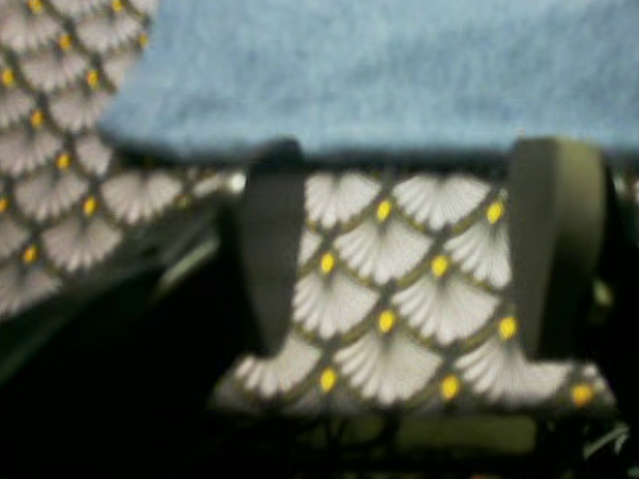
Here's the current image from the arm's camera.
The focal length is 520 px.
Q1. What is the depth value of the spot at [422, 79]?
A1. about 20.0 cm

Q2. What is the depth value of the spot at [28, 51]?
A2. about 26.3 cm

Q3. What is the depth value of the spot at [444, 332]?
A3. about 17.1 cm

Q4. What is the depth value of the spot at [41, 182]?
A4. about 23.8 cm

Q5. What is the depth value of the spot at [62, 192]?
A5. about 23.3 cm

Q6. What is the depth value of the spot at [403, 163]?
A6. about 19.3 cm

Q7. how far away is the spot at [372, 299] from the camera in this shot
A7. about 18.1 cm

